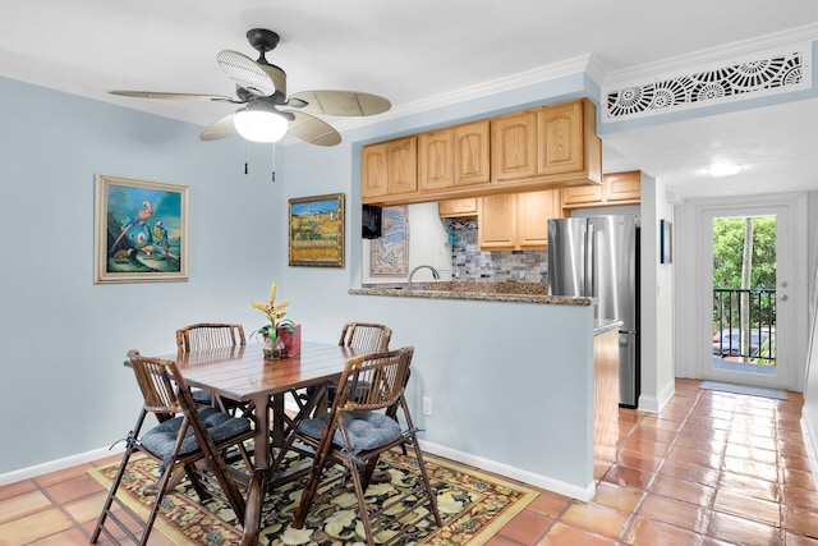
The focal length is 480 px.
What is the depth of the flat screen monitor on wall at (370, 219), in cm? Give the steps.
Edge pixels: (372, 204), (371, 239)
Physical size ≈ 28.3 cm
Apparent size = √((372 − 371)² + (239 − 204)²) = 35 px
Distance from the camera = focal length × physical size / apparent size = 480 × 28.3 / 35 = 388.1 cm
